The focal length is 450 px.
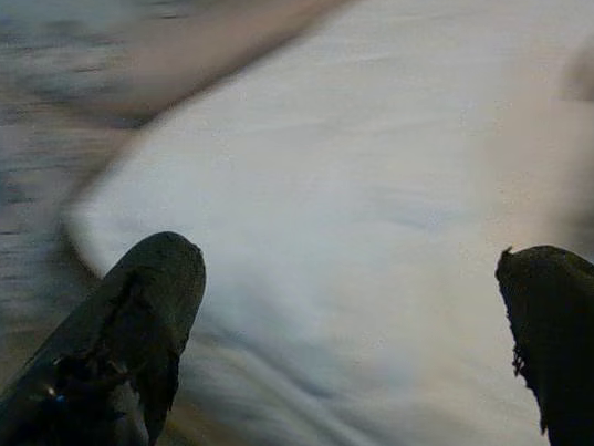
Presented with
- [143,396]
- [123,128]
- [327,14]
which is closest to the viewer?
[143,396]

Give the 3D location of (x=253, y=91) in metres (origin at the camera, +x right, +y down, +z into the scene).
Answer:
(-0.044, -0.136, 0.462)

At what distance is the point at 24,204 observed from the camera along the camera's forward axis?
335 mm

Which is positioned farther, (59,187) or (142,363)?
(59,187)

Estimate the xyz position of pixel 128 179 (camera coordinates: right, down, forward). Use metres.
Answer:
(-0.142, -0.036, 0.382)

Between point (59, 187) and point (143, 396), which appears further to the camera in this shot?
point (59, 187)

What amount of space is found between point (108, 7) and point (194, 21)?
0.281ft

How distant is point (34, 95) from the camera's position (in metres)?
0.34

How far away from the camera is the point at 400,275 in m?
0.28

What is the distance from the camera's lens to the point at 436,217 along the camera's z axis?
0.985 feet

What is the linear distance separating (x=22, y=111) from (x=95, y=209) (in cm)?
8.7

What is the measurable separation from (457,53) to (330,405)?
36.4cm

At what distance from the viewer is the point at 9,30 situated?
0.33 meters

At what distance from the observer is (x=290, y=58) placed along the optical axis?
1.634 feet

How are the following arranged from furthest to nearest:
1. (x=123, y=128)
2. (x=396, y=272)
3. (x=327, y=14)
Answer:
(x=327, y=14) > (x=123, y=128) > (x=396, y=272)

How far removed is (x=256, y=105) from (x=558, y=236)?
0.964 feet

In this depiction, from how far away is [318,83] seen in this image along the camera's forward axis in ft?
1.47

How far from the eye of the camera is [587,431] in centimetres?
6.8

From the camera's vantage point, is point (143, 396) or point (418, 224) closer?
point (143, 396)

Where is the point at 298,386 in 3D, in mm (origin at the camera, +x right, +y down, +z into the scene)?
(1, 98, 266)

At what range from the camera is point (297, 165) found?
36.3 centimetres

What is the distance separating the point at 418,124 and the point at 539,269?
30.1 centimetres
